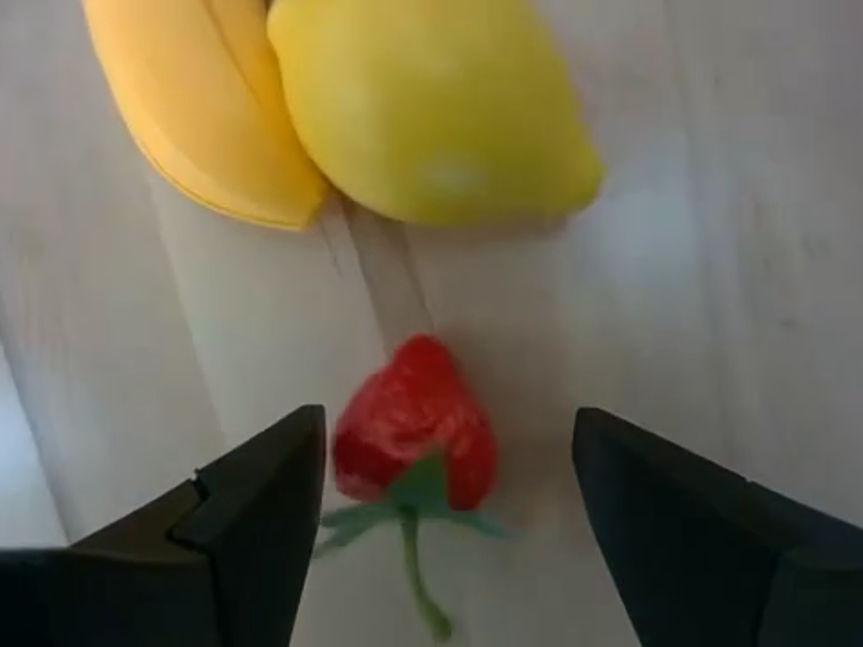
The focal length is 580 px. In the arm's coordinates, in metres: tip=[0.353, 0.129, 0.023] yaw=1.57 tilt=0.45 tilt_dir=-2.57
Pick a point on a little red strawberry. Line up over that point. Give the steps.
Little red strawberry: at (416, 437)
Going straight down, the gripper lands at: (452, 430)
Error right in the picture ≈ -0.006 m
Error up in the picture ≈ -0.001 m
Picture right, in the arm's axes = (cos(yaw), sin(yaw)) = (cos(1.57), sin(1.57)) = (0.001, 1.000)
Picture up, in the arm's axes = (-sin(yaw), cos(yaw)) = (-1.000, 0.001)
Move = error right × picture right + error up × picture up = -0.006 × (0.001, 1.000) + (-0.001) × (-1.000, 0.001) = (0.001, -0.006) m
New position = tip + move = (0.353, 0.129) + (0.001, -0.006) = (0.354, 0.123) m
Distance to move = √(0.001² + (-0.006)²) = 0.006 m
Lined up already (within 0.02 m)? 0.006 < 0.02, so yes
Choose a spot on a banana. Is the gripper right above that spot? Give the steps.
Banana: at (198, 99)
Going straight down, the gripper lands at: (452, 430)
Error right in the picture ≈ -0.042 m
Error up in the picture ≈ 0.060 m
Picture right, in the arm's axes = (cos(yaw), sin(yaw)) = (cos(1.57), sin(1.57)) = (0.001, 1.000)
Picture up, in the arm's axes = (-sin(yaw), cos(yaw)) = (-1.000, 0.001)
Move = error right × picture right + error up × picture up = -0.042 × (0.001, 1.000) + 0.060 × (-1.000, 0.001) = (-0.060, -0.042) m
New position = tip + move = (0.353, 0.129) + (-0.060, -0.042) = (0.293, 0.087) m
Distance to move = √((-0.060)² + (-0.042)²) = 0.073 m
Lined up (within 0.02 m)? 0.073 ≥ 0.02, so no
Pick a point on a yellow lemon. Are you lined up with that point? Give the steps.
Yellow lemon: at (434, 108)
Going straight down, the gripper lands at: (452, 430)
Error right in the picture ≈ 0.001 m
Error up in the picture ≈ 0.052 m
Picture right, in the arm's axes = (cos(yaw), sin(yaw)) = (cos(1.57), sin(1.57)) = (0.001, 1.000)
Picture up, in the arm's axes = (-sin(yaw), cos(yaw)) = (-1.000, 0.001)
Move = error right × picture right + error up × picture up = 0.001 × (0.001, 1.000) + 0.052 × (-1.000, 0.001) = (-0.052, 0.001) m
New position = tip + move = (0.353, 0.129) + (-0.052, 0.001) = (0.301, 0.130) m
Distance to move = √((-0.052)² + 0.001²) = 0.052 m
Lined up (within 0.02 m)? 0.052 ≥ 0.02, so no
